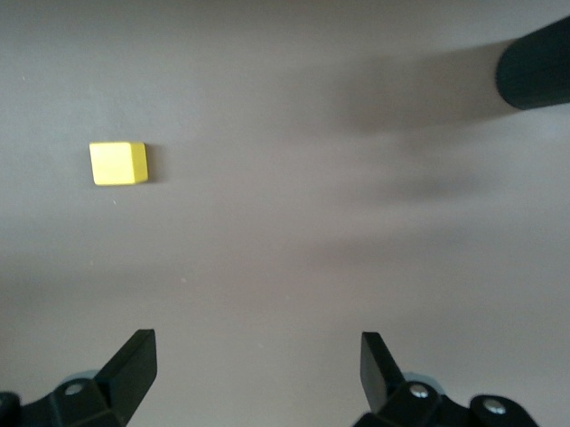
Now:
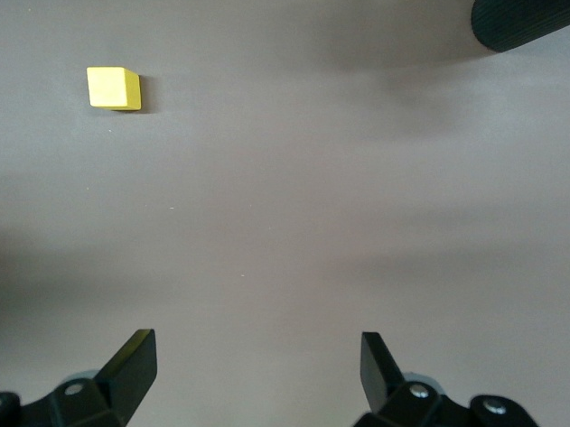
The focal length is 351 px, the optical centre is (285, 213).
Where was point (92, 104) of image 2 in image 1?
[96, 181]
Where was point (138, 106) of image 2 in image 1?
[145, 178]
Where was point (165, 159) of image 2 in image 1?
[174, 229]
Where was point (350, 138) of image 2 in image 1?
[370, 202]
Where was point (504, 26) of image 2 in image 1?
[534, 93]
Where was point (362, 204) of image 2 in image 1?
[383, 268]
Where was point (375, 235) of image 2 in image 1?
[397, 299]
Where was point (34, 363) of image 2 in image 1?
out of view
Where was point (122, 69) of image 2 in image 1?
[128, 145]
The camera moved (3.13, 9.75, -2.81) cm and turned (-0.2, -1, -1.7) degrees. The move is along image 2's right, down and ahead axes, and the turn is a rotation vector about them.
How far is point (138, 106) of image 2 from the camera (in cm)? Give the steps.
In image 1: (145, 178)
Lens distortion: small
Corrected for the turn = (145, 178) rotated by (0.2, 1, 1.7) degrees = (153, 173)
Disparity in y = 173 - 106 = 67 px
Pixels from centre = 173 - 213 = -40 px
Depth = (focal length × move down - pixels from centre × move ahead) / disparity = (351 × 9.75 - (-40) × (-2.81)) / 67 = (3422.25 - 112.4) / 67 = 3309.85 / 67 = 49.4 cm
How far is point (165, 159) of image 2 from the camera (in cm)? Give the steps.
In image 1: (174, 229)
Lens distortion: small
Corrected for the turn = (174, 229) rotated by (0.2, 1, 1.7) degrees = (180, 224)
Disparity in y = 224 - 159 = 65 px
Pixels from centre = 224 - 213 = 11 px
Depth = (focal length × move down - pixels from centre × move ahead) / disparity = (351 × 9.75 - 11 × (-2.81)) / 65 = (3422.25 - (-30.91)) / 65 = 3453.16 / 65 = 53.1 cm
